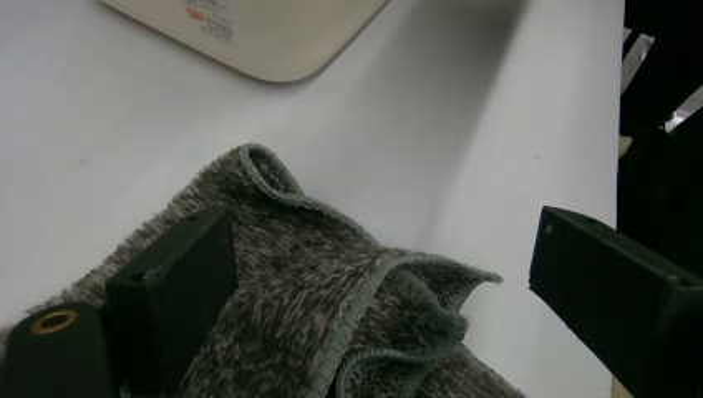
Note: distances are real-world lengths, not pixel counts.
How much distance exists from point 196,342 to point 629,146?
425 millimetres

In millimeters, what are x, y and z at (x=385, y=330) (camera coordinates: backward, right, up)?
(-128, 12, -47)

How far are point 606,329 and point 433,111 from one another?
0.161 metres

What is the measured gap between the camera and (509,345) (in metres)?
0.152

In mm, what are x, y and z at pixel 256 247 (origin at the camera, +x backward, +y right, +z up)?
(-140, -37, -19)

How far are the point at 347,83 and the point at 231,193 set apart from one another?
0.109m

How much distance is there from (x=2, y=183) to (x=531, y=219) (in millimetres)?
251

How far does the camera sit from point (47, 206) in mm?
157

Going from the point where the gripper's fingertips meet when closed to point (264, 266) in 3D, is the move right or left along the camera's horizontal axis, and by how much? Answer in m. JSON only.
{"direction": "left", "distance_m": 0.043}

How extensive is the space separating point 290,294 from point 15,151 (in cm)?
15.8

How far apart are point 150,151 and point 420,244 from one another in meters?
0.140

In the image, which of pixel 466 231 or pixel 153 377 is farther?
pixel 466 231

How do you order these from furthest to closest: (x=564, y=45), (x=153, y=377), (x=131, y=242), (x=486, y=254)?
(x=564, y=45) > (x=486, y=254) > (x=131, y=242) > (x=153, y=377)

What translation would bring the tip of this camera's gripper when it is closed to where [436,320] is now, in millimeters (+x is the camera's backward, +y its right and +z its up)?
(-4, 18, -33)

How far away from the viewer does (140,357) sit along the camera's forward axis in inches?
2.39

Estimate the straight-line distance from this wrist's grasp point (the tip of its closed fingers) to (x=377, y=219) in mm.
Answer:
61

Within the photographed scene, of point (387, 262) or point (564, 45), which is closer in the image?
point (387, 262)

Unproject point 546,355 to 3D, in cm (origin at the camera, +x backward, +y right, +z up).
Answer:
(-15.2, 8.3, -6.7)

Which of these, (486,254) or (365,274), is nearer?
(365,274)

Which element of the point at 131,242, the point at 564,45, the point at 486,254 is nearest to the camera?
the point at 131,242

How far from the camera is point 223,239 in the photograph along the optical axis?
85 millimetres

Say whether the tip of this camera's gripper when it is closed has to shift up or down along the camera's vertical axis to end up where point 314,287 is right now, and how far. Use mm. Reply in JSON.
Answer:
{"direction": "down", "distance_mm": 20}

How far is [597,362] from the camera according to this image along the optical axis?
15.3cm

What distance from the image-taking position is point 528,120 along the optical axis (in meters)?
0.221

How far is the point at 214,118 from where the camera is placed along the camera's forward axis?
0.630 feet

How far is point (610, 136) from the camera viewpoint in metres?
0.223

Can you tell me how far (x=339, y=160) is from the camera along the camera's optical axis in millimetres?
188
